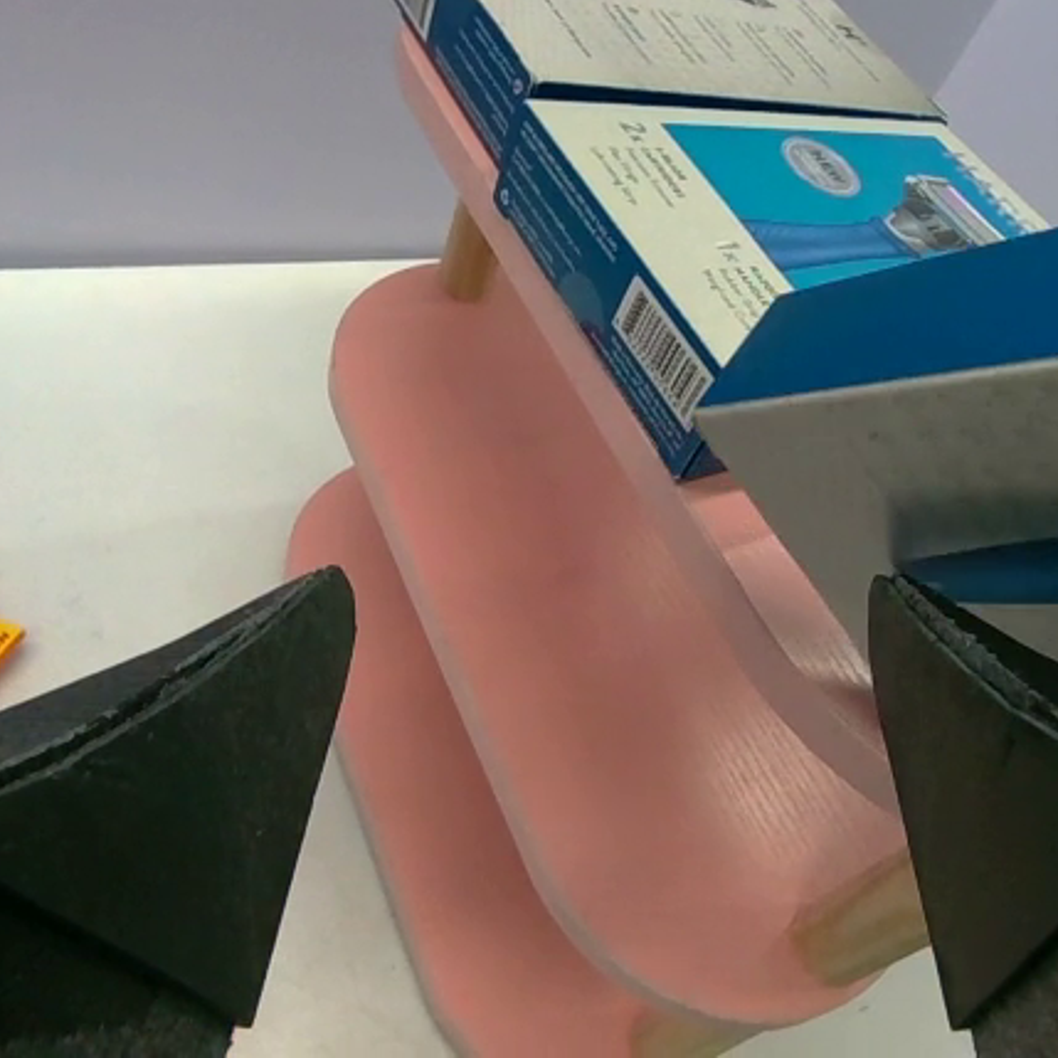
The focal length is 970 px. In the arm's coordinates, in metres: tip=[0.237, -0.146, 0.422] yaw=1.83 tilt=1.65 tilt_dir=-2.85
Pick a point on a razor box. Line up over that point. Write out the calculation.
Razor box: pixel (529, 8)
Going straight down, the gripper lands at: (363, 991)
Gap right in the image ≈ -0.034 m, ignoring height (the point only appears right of the landing spot because of the viewpoint)
Gap up in the image ≈ 0.222 m
Image right, in the arm's axes = (cos(yaw), sin(yaw)) = (cos(1.83), sin(1.83)) = (-0.256, 0.967)
Image up, in the arm's axes = (-sin(yaw), cos(yaw)) = (-0.967, -0.256)
Move = gap right × image right + gap up × image up = -0.034 × (-0.256, 0.967) + 0.222 × (-0.967, -0.256) = (-0.206, -0.090) m
Goal = tip + move = (0.237, -0.146) + (-0.206, -0.090) = (0.031, -0.236) m
Distance to move = √((-0.206)² + (-0.090)²) = 0.225 m
Lined up to begin with (within 0.02 m)? 0.225 ≥ 0.02, so no
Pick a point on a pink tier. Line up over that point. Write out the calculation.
Pink tier: pixel (785, 637)
Going straight down, the gripper lands at: (363, 991)
Gap right in the image ≈ 0.059 m
Gap up in the image ≈ 0.038 m
Image right, in the arm's axes = (cos(yaw), sin(yaw)) = (cos(1.83), sin(1.83)) = (-0.256, 0.967)
Image up, in the arm's axes = (-sin(yaw), cos(yaw)) = (-0.967, -0.256)
Move = gap right × image right + gap up × image up = 0.059 × (-0.256, 0.967) + 0.038 × (-0.967, -0.256) = (-0.052, 0.047) m
Goal = tip + move = (0.237, -0.146) + (-0.052, 0.047) = (0.185, -0.099) m
Distance to move = √((-0.052)² + 0.047²) = 0.070 m
Lined up to begin with (within 0.02 m)? 0.070 ≥ 0.02, so no
